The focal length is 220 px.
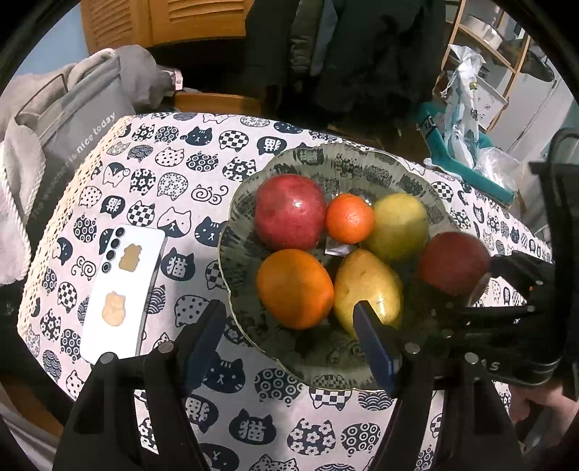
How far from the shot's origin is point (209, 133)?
268mm

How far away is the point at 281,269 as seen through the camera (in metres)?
0.156

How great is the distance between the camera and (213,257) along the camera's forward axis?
21.8 centimetres

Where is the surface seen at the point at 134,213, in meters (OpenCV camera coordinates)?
(-0.186, -0.037, 0.220)

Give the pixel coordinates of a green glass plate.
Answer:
(326, 152)

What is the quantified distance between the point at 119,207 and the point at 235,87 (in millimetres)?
613

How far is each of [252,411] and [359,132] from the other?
818 mm

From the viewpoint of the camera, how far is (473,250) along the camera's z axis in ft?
0.395

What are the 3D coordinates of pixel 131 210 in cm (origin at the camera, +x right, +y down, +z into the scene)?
(-19.0, -4.1, 22.0)

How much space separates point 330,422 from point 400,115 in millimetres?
678

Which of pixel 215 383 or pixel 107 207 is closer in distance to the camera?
pixel 215 383

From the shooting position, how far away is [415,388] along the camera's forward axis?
5.0 centimetres

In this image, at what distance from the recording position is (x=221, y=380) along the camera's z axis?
161mm

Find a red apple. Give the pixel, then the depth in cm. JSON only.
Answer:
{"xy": [290, 210], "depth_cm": 17.0}

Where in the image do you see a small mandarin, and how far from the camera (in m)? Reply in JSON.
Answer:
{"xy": [349, 217], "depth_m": 0.177}

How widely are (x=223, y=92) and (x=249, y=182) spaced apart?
636mm

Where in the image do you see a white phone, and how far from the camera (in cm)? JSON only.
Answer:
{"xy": [123, 290], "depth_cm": 17.4}

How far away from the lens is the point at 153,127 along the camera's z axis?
0.263 meters

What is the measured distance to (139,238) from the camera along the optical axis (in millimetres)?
203

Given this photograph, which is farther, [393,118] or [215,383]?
[393,118]

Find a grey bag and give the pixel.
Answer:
(72, 138)

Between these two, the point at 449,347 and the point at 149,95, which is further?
the point at 149,95
